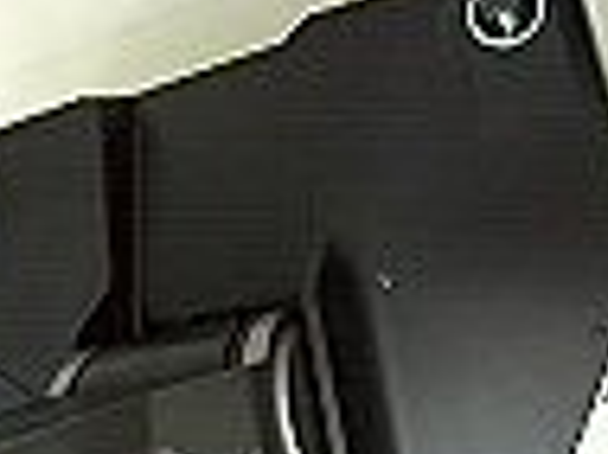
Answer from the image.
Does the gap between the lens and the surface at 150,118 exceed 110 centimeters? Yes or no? No
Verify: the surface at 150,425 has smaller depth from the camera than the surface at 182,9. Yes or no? Yes
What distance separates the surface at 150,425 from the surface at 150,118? 37.3 centimeters
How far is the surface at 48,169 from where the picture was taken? 56.6 centimeters
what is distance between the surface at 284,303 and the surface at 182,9 55.4 centimeters
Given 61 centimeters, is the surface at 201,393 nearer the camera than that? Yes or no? Yes
